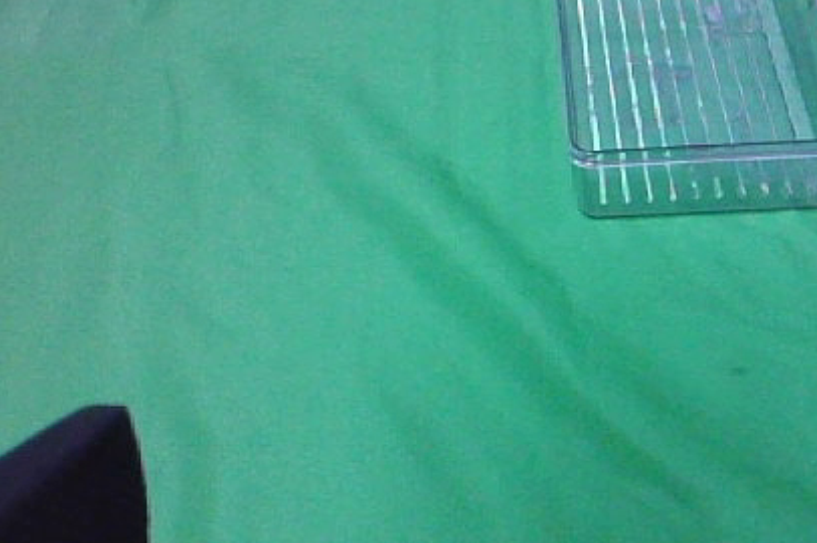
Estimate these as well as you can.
- In which lateral direction, left or right, does the tray at x=707, y=51 sit relative to the gripper?
- right
- 77 centimeters forward along the gripper axis — would that still leave it short of the tray at x=707, y=51?
- no
